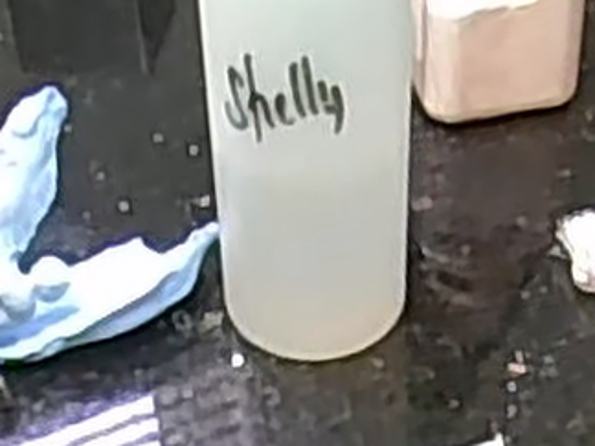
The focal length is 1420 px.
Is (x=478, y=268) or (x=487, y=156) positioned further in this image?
(x=487, y=156)

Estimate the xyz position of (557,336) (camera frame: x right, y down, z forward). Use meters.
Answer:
(0.056, 0.025, 0.305)

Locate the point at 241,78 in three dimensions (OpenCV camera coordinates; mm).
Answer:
(-10, -26, 258)

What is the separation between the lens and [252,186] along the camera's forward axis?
27.9cm

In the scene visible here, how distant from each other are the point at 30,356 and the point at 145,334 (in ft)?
0.085

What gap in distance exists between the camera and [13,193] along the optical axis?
0.333 meters

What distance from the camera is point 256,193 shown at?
280 millimetres

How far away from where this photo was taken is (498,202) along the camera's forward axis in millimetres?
341

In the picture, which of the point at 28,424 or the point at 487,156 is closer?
the point at 28,424

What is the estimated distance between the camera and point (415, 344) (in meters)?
0.306

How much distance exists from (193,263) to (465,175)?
8.0cm

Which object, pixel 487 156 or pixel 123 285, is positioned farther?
pixel 487 156

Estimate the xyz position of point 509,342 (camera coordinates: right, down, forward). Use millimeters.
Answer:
(46, 26, 305)

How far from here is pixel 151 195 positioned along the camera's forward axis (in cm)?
34.9

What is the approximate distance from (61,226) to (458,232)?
0.096 m

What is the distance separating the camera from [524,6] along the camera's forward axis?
0.342 metres

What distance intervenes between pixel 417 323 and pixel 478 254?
2.7cm

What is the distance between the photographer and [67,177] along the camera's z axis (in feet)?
1.163

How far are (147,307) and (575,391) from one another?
0.092 metres

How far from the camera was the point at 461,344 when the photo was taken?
1.000 ft
